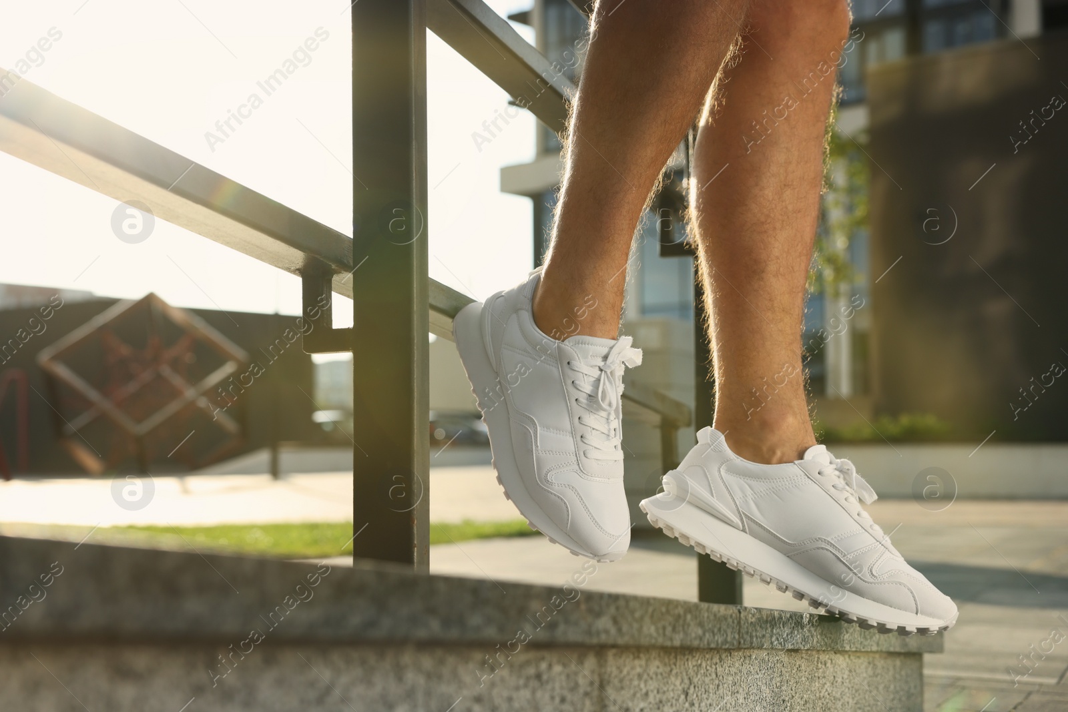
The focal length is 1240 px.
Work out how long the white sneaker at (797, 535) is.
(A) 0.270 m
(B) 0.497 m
A
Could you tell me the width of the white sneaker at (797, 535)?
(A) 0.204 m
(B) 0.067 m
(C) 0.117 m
C
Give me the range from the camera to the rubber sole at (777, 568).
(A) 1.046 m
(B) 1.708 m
A
